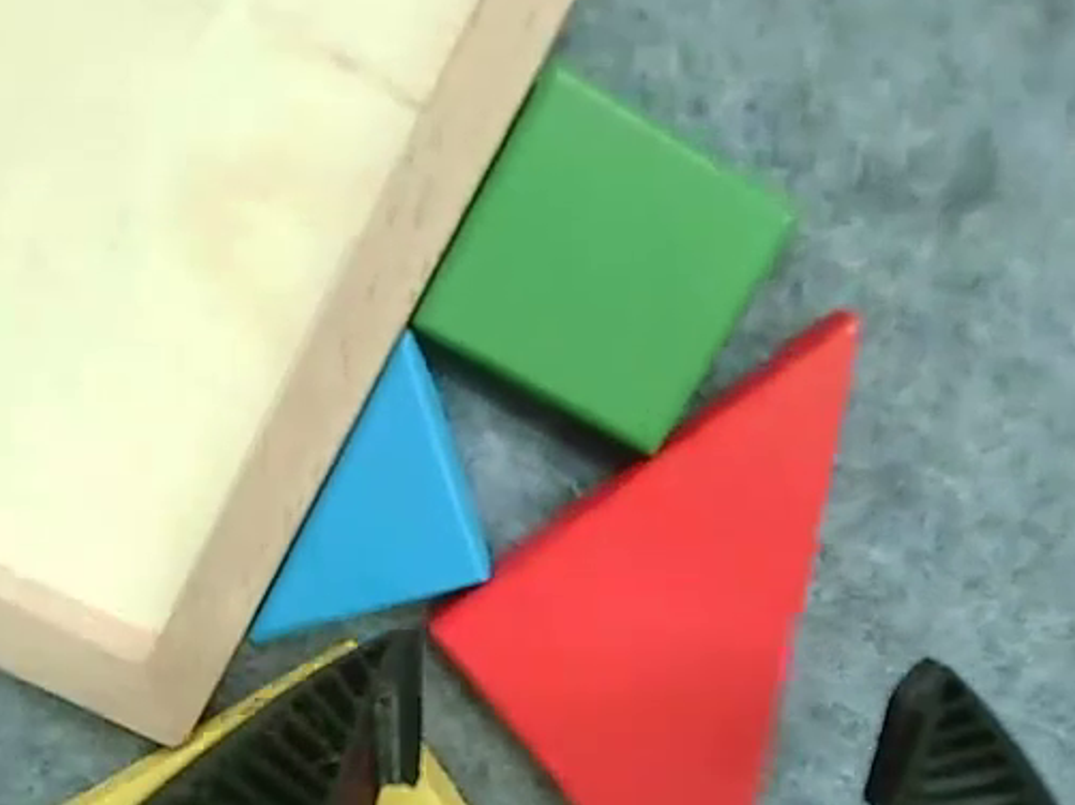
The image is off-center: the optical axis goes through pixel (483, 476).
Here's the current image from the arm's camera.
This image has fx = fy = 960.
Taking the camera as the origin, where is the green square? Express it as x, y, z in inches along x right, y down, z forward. (0.6, -1.0, 4.6)
